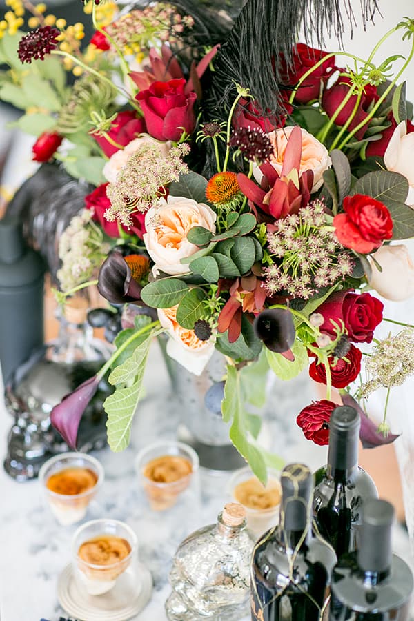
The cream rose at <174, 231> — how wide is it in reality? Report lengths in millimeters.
86 millimeters.

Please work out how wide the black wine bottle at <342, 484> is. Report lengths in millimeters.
61 millimeters.

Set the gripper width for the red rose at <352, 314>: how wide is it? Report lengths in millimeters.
66 millimeters.

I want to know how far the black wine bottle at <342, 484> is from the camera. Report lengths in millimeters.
1052 millimeters.

